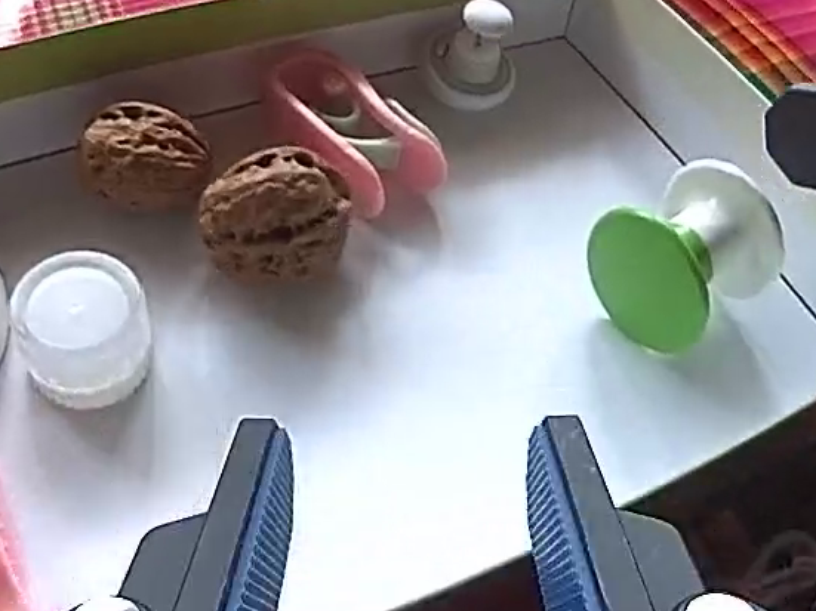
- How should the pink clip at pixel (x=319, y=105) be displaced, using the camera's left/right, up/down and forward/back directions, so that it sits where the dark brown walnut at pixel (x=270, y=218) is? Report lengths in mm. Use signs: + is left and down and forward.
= (6, 27, -40)
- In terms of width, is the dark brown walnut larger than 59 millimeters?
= no
